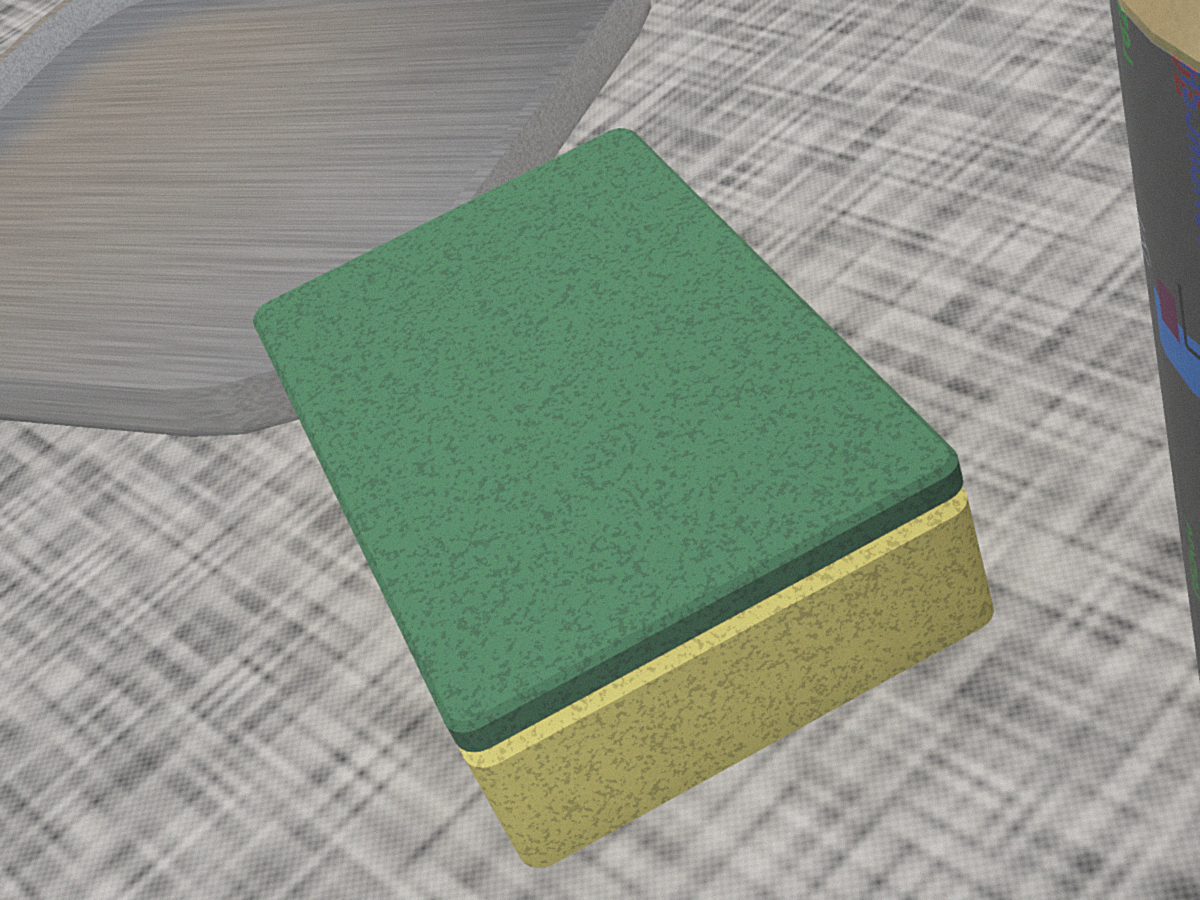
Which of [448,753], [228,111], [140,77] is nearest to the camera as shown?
[448,753]

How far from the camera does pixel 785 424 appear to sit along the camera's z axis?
24.1cm

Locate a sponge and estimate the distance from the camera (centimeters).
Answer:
[620,488], 24.1 centimeters

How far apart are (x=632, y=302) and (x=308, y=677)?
0.077 metres

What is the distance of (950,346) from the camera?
0.958 feet

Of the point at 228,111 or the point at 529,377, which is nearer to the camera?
the point at 529,377

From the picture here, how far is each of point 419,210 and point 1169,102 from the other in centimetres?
23.3

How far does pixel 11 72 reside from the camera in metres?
0.472

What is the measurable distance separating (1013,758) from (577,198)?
0.120 m

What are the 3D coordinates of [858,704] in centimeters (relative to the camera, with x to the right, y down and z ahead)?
(3.5, 3.5, 24.4)

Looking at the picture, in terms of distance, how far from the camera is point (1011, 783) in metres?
0.227

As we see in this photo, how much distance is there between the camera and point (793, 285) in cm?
31.6

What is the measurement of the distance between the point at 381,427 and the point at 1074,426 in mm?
104

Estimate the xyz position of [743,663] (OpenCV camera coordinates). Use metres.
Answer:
(0.018, 0.027, 0.230)

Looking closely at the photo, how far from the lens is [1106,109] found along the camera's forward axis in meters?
0.327

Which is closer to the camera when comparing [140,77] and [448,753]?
[448,753]

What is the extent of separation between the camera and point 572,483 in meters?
0.245

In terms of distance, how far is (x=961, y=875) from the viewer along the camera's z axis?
0.219m
